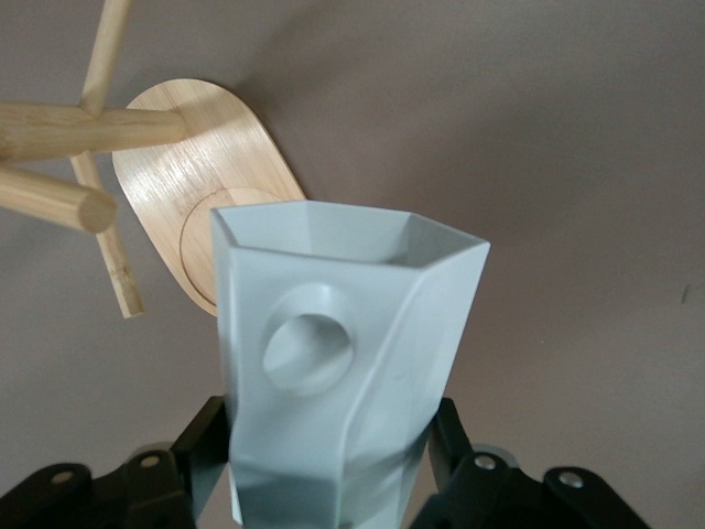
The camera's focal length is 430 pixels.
Input: What is the true 3D distance from the peg at <50, 198> to point <609, 277>? Answer in a sentence.
Output: The peg at <50, 198> and point <609, 277> are 44.6 centimetres apart.
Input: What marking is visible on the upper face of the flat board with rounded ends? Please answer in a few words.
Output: A circular outline
Input: Work out how far point <462, 304> is from the camera's viewpoint. Answer in a sentence.
Output: In this image, the depth of point <462, 304> is roughly 11.9 centimetres.
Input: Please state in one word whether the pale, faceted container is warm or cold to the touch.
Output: Indeterminable
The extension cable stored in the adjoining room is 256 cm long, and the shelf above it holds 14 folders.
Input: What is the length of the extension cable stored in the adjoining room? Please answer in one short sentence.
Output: The extension cable is 256 cm long.
Input: Along the viewing direction, how far away is the peg at <50, 198>? Answer in a sentence.
Output: The peg at <50, 198> appears at a camera distance of 8.8 centimetres.
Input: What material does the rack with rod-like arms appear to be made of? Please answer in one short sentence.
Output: The rack appears to be made of wood.
